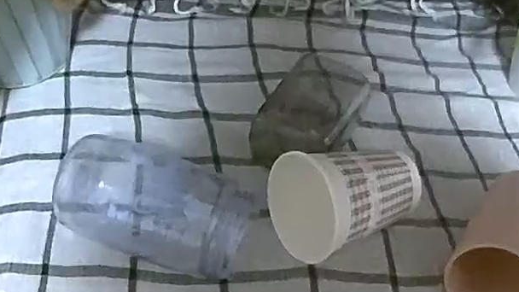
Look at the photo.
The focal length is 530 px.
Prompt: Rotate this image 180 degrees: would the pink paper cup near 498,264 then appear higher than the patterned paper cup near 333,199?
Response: yes

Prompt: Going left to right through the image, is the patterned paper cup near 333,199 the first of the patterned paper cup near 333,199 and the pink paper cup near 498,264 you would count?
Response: yes

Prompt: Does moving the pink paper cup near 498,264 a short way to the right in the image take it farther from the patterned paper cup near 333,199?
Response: yes

